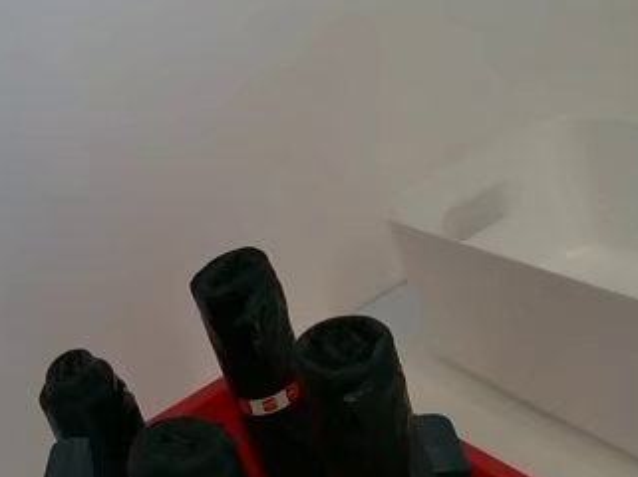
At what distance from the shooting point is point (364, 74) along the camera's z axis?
24.64 inches

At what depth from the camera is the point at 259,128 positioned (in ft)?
1.900

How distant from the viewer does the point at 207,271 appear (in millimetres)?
415

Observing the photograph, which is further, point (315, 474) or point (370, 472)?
point (315, 474)

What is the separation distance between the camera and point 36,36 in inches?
18.41

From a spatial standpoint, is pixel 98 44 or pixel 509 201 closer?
pixel 98 44

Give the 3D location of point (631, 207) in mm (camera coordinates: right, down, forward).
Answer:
(229, -24, 611)

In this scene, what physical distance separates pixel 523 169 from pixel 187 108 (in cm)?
26.5

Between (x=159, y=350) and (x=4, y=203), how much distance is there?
0.161 meters

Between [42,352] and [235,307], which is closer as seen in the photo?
[235,307]

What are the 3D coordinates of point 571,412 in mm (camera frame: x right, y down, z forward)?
(145, 101, 483)

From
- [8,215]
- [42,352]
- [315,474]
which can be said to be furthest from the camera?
[42,352]

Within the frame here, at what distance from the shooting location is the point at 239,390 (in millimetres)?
420

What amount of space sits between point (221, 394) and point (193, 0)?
10.38 inches

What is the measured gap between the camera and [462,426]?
0.516m

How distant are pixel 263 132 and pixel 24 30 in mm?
190

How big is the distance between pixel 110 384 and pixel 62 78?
22.1 cm

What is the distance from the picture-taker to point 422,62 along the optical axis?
2.160 ft

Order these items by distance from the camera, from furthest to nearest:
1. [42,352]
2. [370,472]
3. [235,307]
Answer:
[42,352] > [235,307] > [370,472]

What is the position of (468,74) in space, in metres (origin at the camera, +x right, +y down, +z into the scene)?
(0.127, -0.142, 0.692)

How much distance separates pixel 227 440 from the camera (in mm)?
287

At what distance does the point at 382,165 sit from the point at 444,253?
17.3 cm

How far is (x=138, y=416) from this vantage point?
1.217 ft
